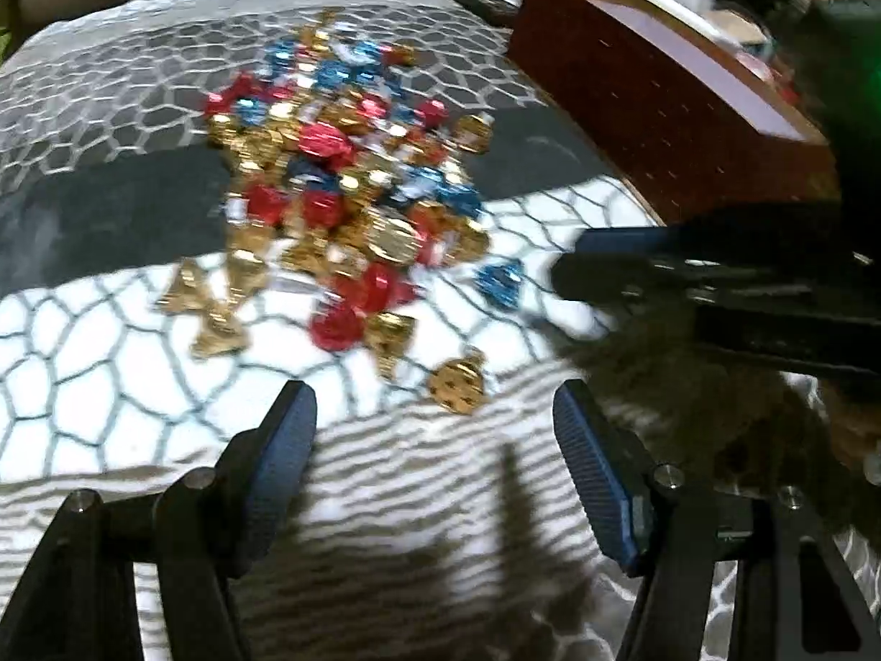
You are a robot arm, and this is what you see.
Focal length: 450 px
Before I do anything, I need to know how wide the gold candy at [455, 382] is. Tell me briefly.

About 2.2 cm, judging by the image.

How far off is the gold candy at [455, 382] from whoever took this picture? Answer in a sentence.

It's about 16.6 cm away.

